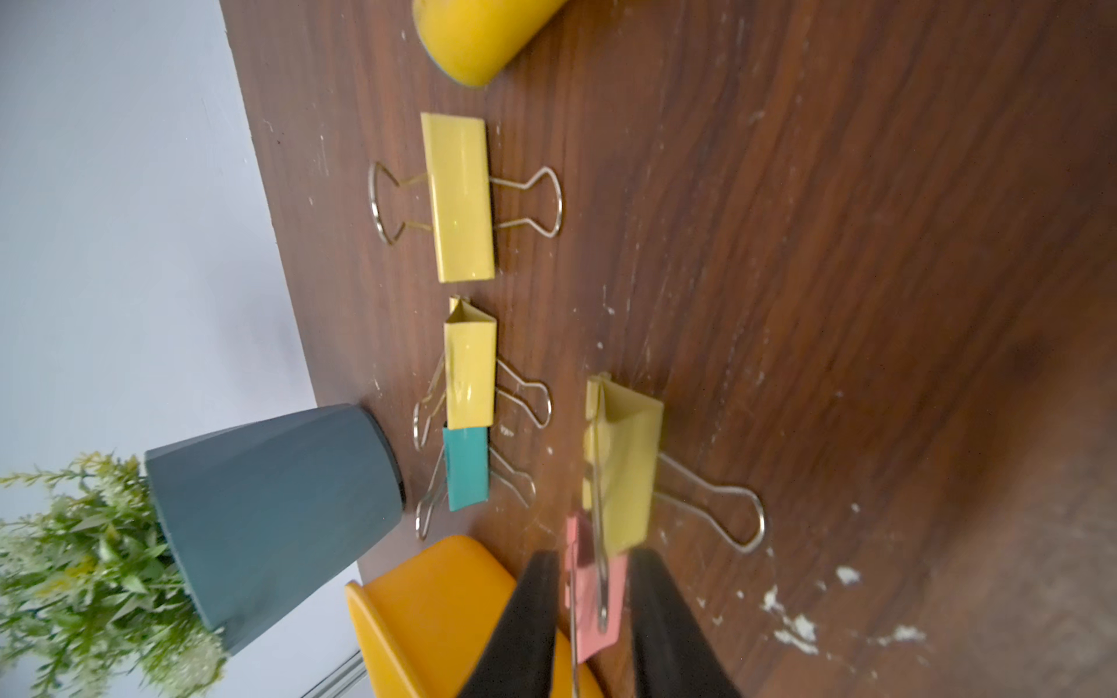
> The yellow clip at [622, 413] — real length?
Roughly 5.5 cm.
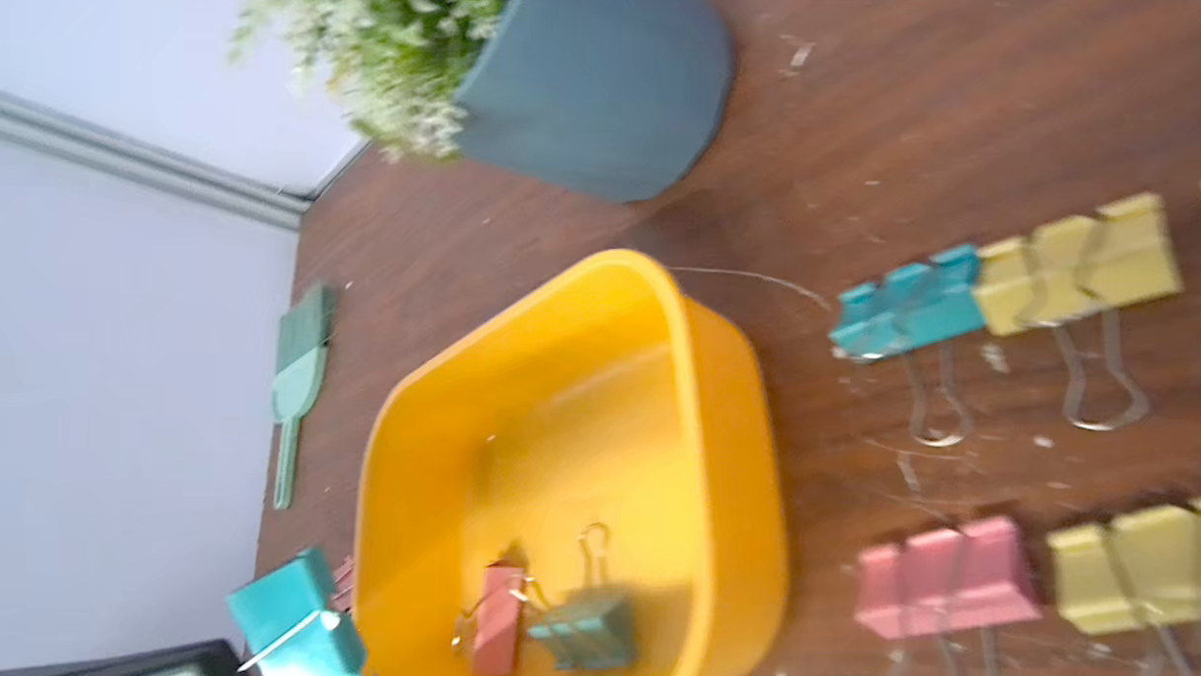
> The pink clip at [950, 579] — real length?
Roughly 5.2 cm.
